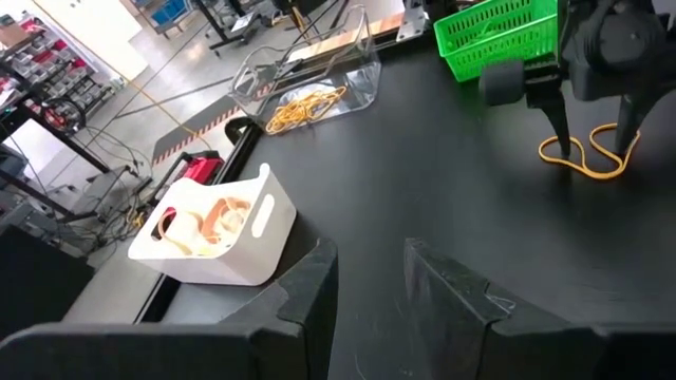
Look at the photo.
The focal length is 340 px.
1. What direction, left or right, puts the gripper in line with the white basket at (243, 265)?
left
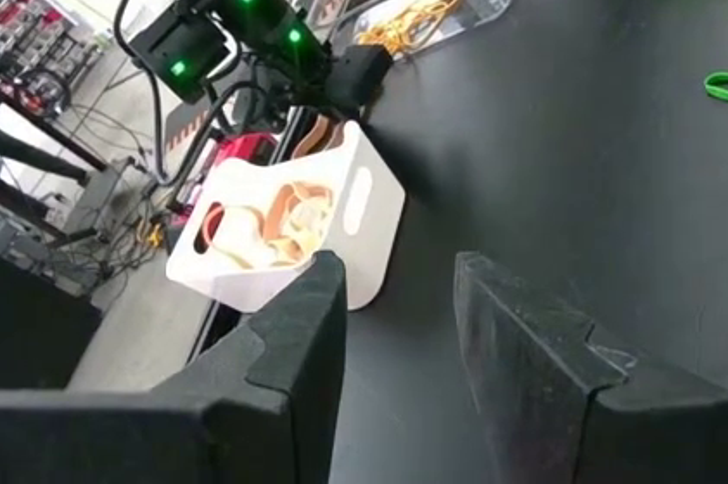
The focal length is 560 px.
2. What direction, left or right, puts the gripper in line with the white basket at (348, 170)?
left
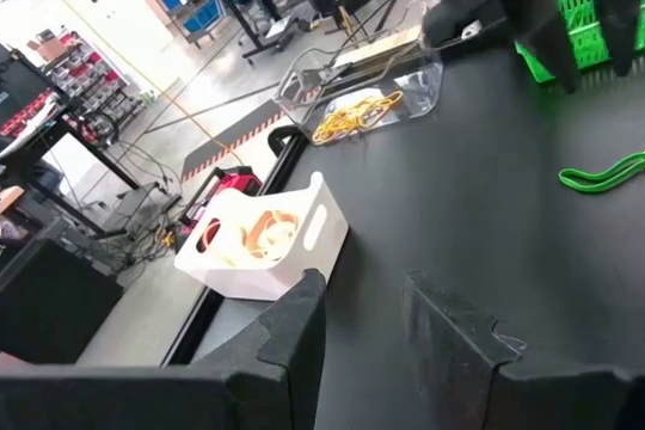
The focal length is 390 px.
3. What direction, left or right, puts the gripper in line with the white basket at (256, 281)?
left
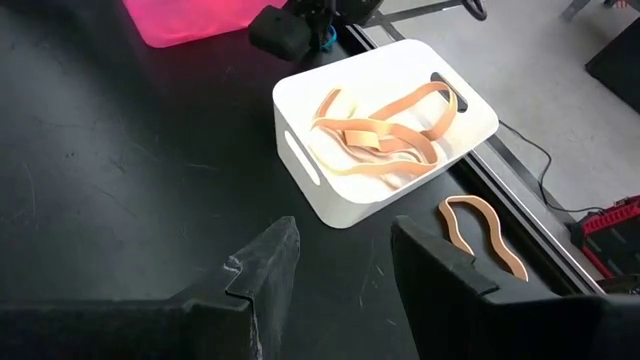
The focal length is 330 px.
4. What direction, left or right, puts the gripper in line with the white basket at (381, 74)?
right
